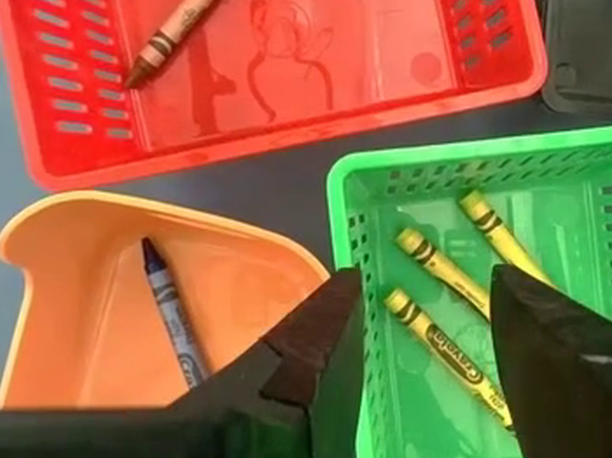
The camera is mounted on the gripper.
Right or left: which way to slide the gripper toward the green tray located at <549, 243>? -> right
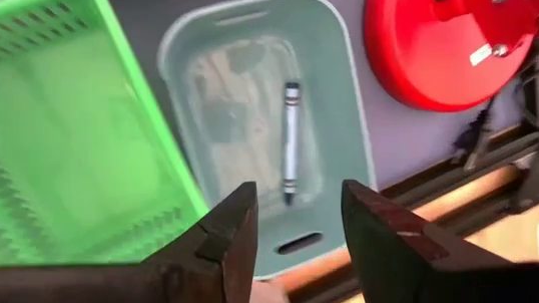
Right or left: which way to slide the gripper toward the pale teal tray located at <338, 116>? -> right
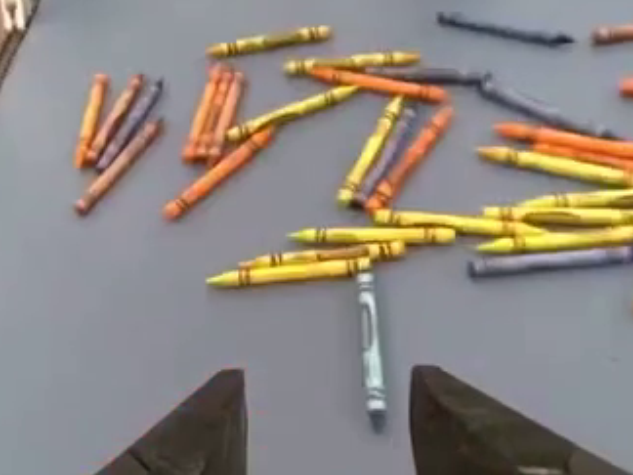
Right or left: which way to slide the gripper toward the crayons located at <374, 356>? -> right
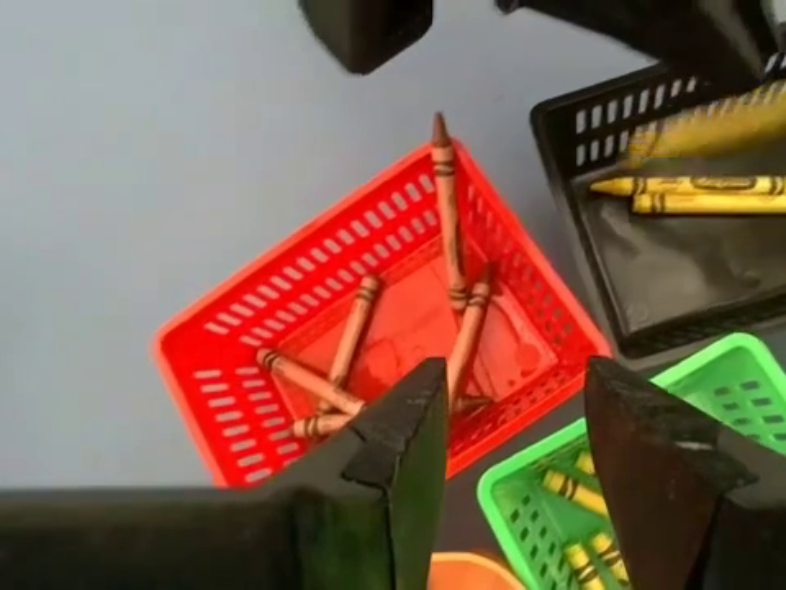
Right or left: which way to slide the gripper toward the green tray located at <544, 521>? -> right
